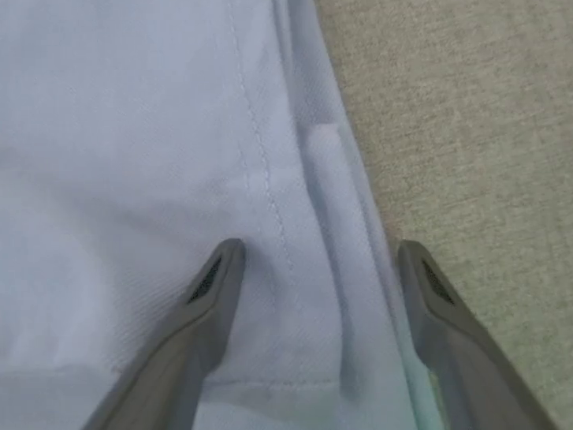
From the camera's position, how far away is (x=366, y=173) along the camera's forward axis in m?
0.10

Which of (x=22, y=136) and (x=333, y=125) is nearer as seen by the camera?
(x=333, y=125)

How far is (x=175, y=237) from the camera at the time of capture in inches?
4.44

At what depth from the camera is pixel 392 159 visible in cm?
11.1

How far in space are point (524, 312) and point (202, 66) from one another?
0.12 metres

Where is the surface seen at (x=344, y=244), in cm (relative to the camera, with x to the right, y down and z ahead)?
(1.6, 0.8, 10.2)

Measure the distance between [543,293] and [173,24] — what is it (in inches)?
5.22

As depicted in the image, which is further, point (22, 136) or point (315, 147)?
point (22, 136)

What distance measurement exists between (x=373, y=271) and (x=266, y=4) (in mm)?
79

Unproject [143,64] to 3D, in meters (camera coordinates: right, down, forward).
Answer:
(-0.043, -0.046, 0.124)

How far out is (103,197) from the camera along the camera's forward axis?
4.78 inches

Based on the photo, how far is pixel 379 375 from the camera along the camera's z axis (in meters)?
0.10

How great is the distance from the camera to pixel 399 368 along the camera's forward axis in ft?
0.33

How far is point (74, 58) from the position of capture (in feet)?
0.42

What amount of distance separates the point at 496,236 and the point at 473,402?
5.6 centimetres

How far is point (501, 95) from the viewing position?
10.9 centimetres

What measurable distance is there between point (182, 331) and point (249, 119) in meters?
0.06

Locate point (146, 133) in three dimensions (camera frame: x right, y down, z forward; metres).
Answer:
(-0.041, -0.024, 0.122)

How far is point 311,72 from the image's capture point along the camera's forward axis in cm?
11.5

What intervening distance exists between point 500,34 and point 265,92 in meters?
0.07
